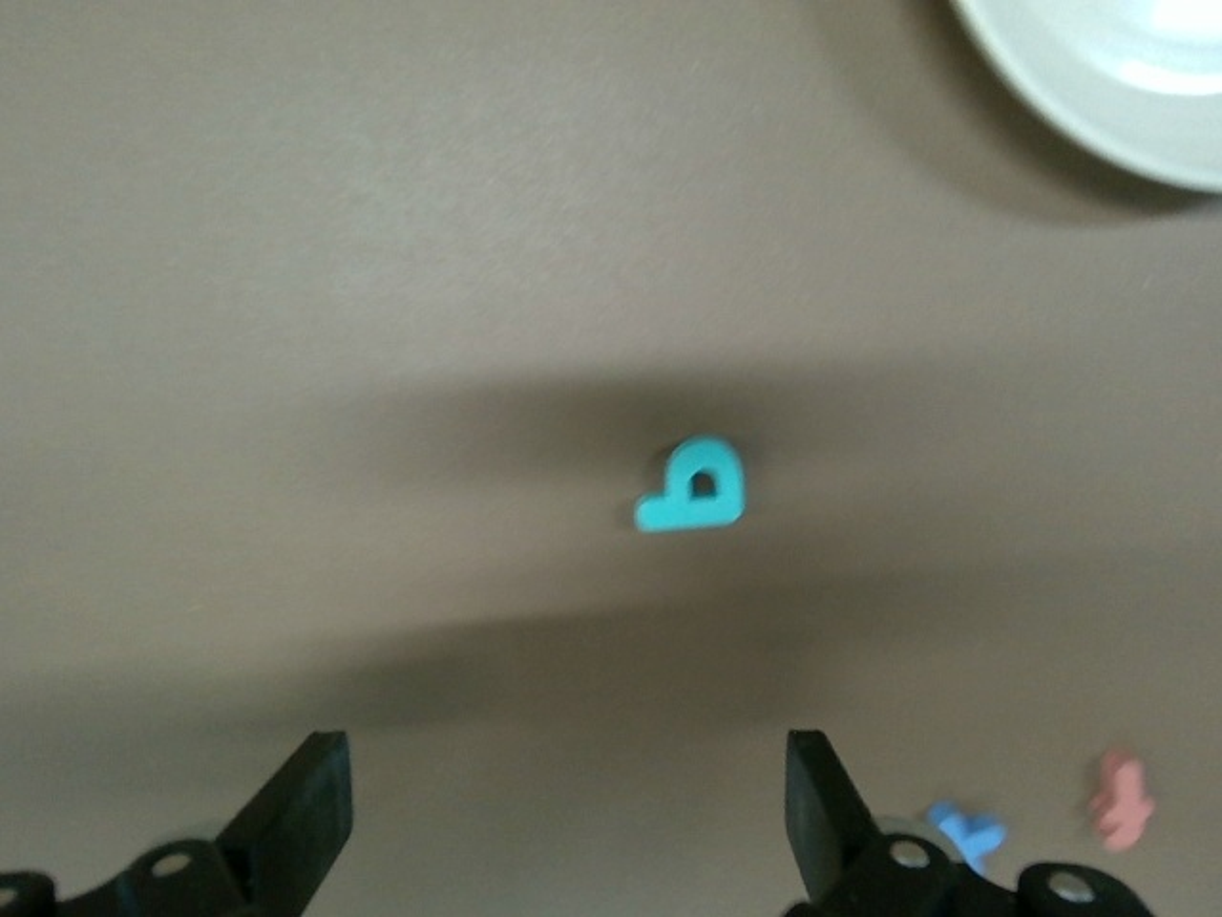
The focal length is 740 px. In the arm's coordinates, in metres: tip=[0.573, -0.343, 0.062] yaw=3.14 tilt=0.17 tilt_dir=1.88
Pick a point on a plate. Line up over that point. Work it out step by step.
Plate: pixel (1121, 75)
Going straight down, the gripper lands at: (571, 612)
Error right in the image ≈ 0.157 m
Error up in the image ≈ 0.152 m
Image right, in the arm's axes = (cos(yaw), sin(yaw)) = (cos(3.14), sin(3.14)) = (-1.000, 0.002)
Image up, in the arm's axes = (-sin(yaw), cos(yaw)) = (-0.002, -1.000)
Move = error right × image right + error up × image up = 0.157 × (-1.000, 0.002) + 0.152 × (-0.002, -1.000) = (-0.157, -0.152) m
Target = tip + move = (0.573, -0.343) + (-0.157, -0.152) = (0.416, -0.495) m
Length of the move = √((-0.157)² + (-0.152)²) = 0.219 m
Lined up before the move (within 0.02 m)? 0.219 ≥ 0.02, so no
